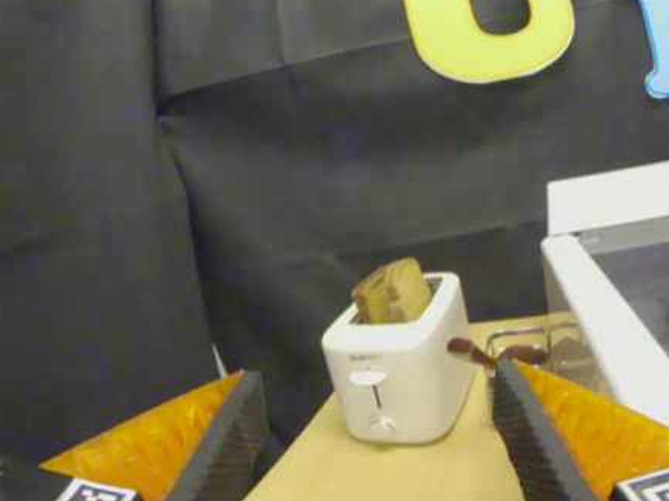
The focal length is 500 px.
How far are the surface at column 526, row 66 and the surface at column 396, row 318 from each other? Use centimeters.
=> 55.2 cm
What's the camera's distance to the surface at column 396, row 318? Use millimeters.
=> 578 mm
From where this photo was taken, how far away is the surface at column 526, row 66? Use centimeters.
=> 75.5 cm
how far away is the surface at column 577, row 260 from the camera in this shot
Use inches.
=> 15.2 in
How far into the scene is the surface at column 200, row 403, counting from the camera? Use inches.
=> 5.2 in
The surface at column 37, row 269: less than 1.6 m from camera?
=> Yep
